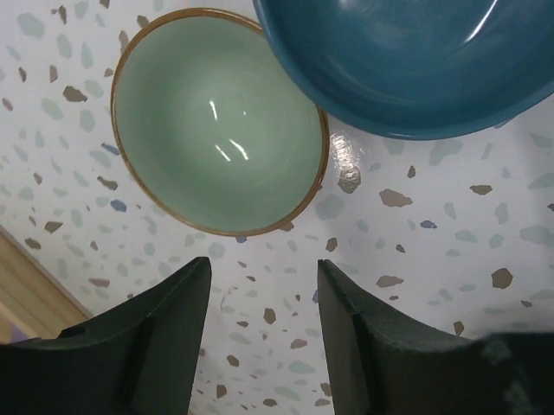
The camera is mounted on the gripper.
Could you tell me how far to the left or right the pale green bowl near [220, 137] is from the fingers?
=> left: 3.4 cm
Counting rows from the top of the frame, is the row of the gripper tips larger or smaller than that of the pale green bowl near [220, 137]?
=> larger
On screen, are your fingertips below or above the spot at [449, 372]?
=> above
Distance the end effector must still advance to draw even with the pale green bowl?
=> 11.3 cm
